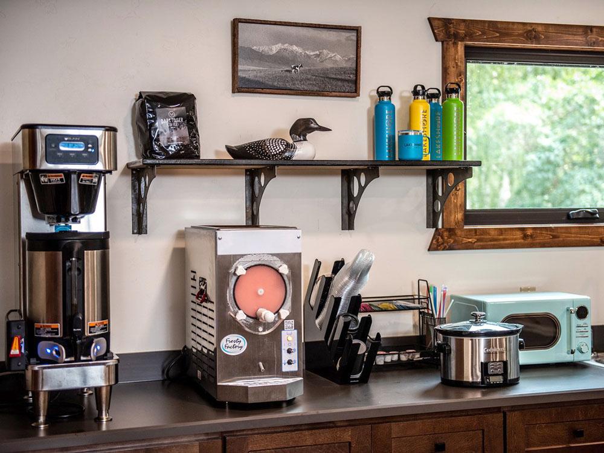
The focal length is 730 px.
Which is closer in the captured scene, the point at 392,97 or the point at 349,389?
the point at 349,389

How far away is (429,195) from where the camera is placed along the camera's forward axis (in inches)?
117

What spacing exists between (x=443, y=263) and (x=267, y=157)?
36.8 inches

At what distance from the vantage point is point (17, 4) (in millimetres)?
2494

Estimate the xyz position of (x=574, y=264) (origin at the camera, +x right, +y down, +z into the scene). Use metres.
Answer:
(1.19, 0.17, 3.17)

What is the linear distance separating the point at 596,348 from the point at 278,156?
166 centimetres

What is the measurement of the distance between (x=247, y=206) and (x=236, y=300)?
61 cm

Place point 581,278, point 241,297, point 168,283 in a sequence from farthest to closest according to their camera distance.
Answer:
point 581,278 → point 168,283 → point 241,297

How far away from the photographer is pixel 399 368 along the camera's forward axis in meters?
2.76

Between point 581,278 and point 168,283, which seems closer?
point 168,283

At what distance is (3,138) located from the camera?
8.13 ft

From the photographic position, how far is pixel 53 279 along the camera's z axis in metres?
2.10

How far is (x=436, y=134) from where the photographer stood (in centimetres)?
284

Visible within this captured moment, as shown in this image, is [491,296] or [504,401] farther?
[491,296]

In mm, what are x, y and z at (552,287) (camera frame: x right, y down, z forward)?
(1083, 265, 3146)

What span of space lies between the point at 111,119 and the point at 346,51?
0.94 meters

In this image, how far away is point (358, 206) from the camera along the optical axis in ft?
9.49

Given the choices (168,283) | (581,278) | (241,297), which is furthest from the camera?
(581,278)

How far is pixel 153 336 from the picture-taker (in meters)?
2.66

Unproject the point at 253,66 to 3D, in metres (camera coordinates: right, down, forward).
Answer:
(-0.18, -0.60, 2.73)

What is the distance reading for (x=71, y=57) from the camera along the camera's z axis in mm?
2559

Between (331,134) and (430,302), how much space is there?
0.77m

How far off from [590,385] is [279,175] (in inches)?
52.8
